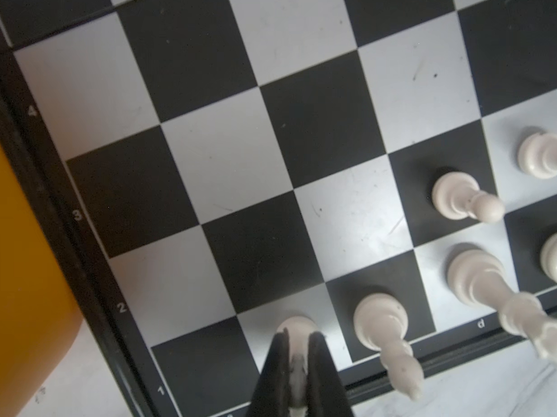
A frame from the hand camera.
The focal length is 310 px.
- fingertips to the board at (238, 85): 8.3 cm.
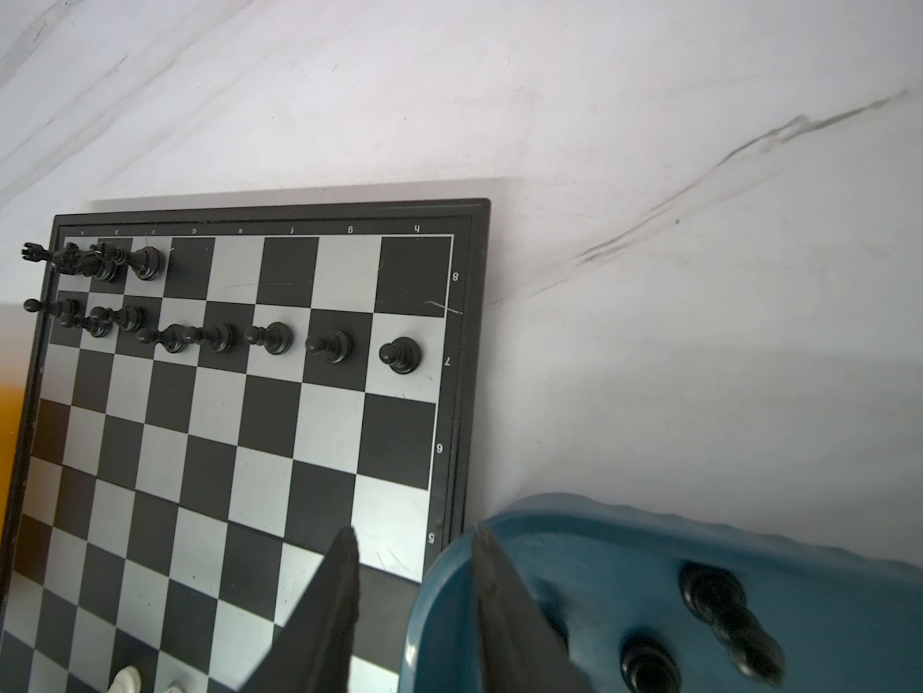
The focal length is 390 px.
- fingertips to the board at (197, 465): 16.8 cm.
